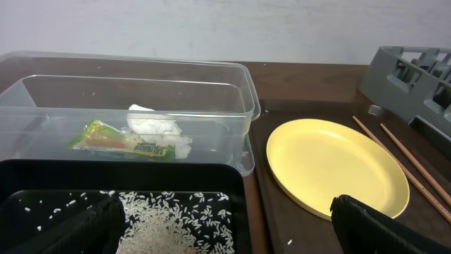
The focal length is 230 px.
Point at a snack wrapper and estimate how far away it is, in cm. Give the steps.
Position in the image: (102, 140)
Opposite edges: (81, 133), (175, 153)
Size in the image = sqrt((175 - 81)^2 + (153 - 133)^2) = 96 px
Physical size ≈ 10.1 cm
Distance = focal length * physical size / size in the image = 230 * 10.1 / 96 = 24.2 cm
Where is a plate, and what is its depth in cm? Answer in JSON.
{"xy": [329, 163], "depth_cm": 32.9}
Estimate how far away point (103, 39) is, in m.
0.52
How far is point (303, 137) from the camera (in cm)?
36.9
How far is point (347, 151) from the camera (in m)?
0.35
